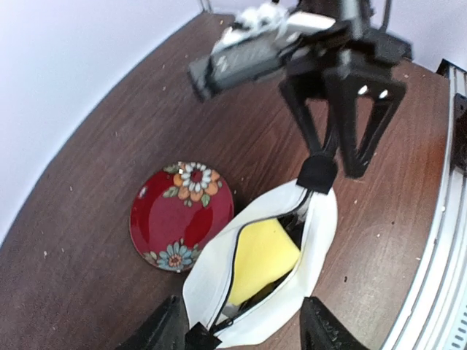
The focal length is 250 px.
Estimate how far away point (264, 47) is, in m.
0.124
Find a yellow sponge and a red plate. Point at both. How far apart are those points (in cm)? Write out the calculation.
Yellow sponge: at (268, 254), depth ≈ 22.1 cm
Red plate: at (182, 208), depth ≈ 33.7 cm
Offset across the image ≈ 11.1 cm
Depth offset = 33.7 − 22.1 = 11.6 cm
Total distance = √(offset across the image² + depth offset²) = √(11.1² + 11.6²) = 16.1 cm
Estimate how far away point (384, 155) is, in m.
0.329
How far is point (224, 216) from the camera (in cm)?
31.6
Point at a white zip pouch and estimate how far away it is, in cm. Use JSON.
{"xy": [238, 324], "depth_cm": 19.8}
